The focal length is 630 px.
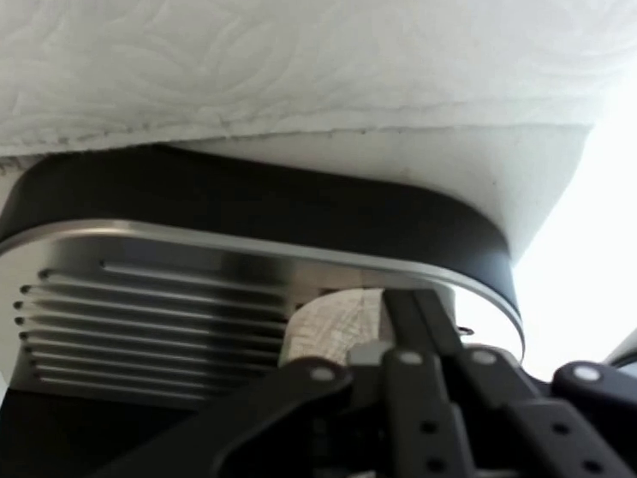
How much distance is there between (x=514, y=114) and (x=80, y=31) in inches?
4.92

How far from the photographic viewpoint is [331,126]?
19.5 cm

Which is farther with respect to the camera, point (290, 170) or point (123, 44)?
point (290, 170)

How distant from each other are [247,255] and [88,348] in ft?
0.287

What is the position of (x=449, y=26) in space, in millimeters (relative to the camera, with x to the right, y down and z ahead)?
(34, -56, 169)

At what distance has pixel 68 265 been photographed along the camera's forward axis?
0.192 metres

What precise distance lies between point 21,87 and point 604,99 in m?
0.168

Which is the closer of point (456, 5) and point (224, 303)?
point (456, 5)

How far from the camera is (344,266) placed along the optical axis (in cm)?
19.1

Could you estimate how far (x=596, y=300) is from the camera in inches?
10.55

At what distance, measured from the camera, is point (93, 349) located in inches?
9.15

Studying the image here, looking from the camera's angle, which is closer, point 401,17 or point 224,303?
point 401,17

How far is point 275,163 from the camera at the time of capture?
209mm

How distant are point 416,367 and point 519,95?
10.0 cm

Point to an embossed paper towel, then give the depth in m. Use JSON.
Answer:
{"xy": [169, 49], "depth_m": 0.172}

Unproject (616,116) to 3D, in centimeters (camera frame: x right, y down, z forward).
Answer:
(8.9, -3.6, 19.4)

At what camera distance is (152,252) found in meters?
0.187

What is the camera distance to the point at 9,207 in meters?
0.206
